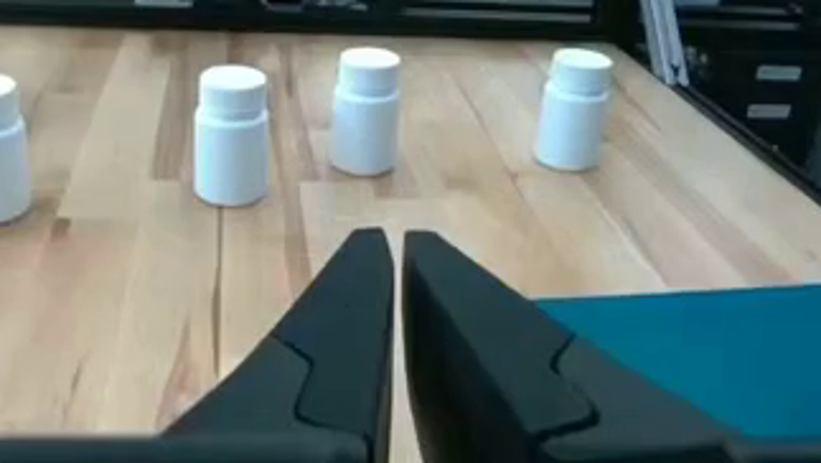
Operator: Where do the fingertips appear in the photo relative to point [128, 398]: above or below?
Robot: above
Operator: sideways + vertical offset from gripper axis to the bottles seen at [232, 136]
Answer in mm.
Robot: 63 millimeters to the left and 113 millimeters down
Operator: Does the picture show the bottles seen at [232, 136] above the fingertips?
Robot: yes
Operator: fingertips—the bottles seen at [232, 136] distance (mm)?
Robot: 367 millimeters
